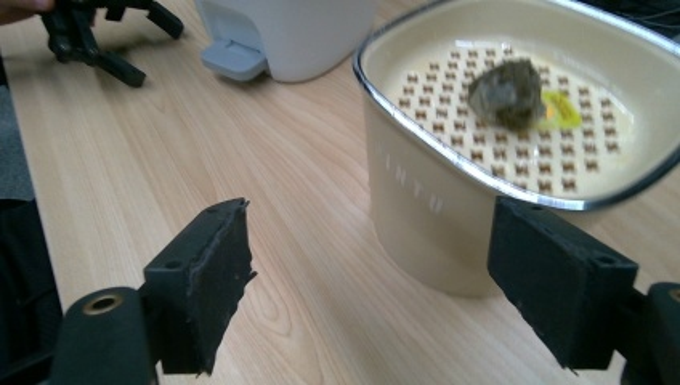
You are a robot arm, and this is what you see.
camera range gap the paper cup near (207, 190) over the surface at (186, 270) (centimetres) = paper cup not visible
